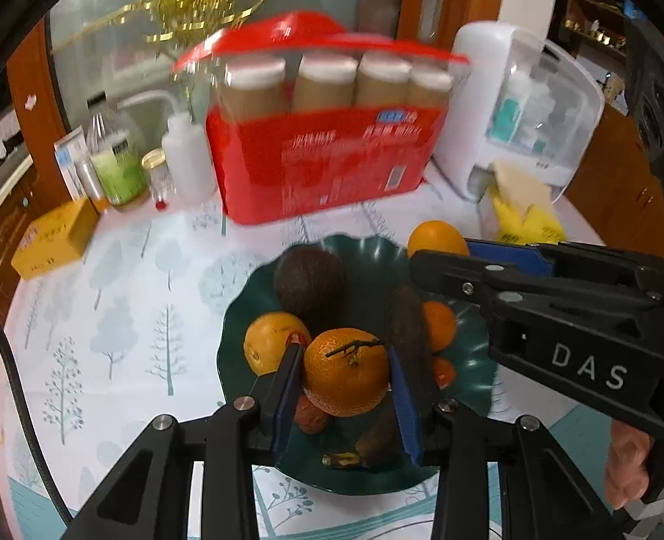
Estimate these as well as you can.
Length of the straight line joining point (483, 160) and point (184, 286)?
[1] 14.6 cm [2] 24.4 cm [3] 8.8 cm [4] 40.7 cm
[4] 40.7 cm
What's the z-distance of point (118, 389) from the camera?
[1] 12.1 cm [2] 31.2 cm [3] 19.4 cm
[3] 19.4 cm
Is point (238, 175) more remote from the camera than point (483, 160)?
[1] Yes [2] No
[2] No
